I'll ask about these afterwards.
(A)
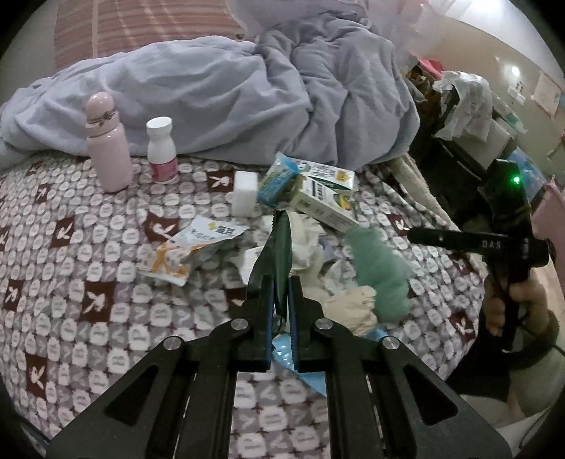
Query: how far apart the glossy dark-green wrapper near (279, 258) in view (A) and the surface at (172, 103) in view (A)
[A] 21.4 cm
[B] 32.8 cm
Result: [B] 32.8 cm
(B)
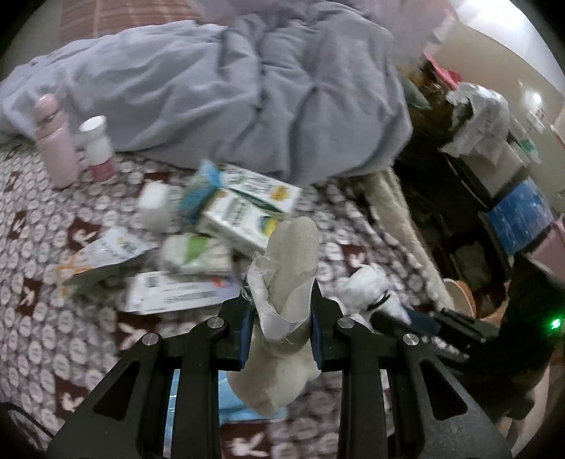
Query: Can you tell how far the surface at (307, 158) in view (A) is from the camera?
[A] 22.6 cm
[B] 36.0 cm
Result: [B] 36.0 cm
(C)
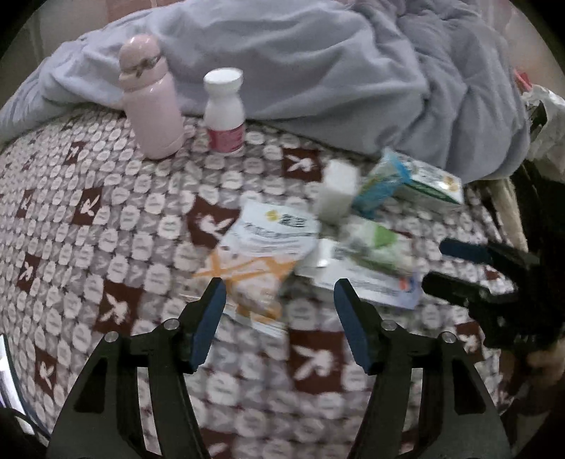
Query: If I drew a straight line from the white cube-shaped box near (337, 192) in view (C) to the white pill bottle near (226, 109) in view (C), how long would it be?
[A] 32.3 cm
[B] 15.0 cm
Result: [B] 15.0 cm
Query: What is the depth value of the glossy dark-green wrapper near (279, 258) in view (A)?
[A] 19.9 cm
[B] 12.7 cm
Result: [B] 12.7 cm
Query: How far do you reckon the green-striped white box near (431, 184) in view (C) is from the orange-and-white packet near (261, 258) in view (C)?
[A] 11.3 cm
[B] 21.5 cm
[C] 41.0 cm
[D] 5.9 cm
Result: [B] 21.5 cm
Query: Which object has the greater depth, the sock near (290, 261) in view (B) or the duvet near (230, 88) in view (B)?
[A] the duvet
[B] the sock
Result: [A] the duvet
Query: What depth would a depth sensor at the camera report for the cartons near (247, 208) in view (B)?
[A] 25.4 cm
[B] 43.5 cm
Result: [A] 25.4 cm
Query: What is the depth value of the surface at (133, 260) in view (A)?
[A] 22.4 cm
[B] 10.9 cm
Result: [A] 22.4 cm
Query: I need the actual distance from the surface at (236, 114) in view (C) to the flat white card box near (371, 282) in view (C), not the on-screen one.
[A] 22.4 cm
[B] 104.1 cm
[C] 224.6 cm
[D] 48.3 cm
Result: [A] 22.4 cm
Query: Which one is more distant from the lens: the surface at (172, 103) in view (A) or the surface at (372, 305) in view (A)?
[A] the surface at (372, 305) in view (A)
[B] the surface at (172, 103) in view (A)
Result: [B] the surface at (172, 103) in view (A)
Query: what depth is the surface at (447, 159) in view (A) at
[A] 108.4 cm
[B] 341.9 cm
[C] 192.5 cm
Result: [A] 108.4 cm
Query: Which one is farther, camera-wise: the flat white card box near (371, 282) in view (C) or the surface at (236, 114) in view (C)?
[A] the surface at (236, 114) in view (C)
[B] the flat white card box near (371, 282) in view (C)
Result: [A] the surface at (236, 114) in view (C)
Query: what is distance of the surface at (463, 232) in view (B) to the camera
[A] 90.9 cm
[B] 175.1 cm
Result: [A] 90.9 cm
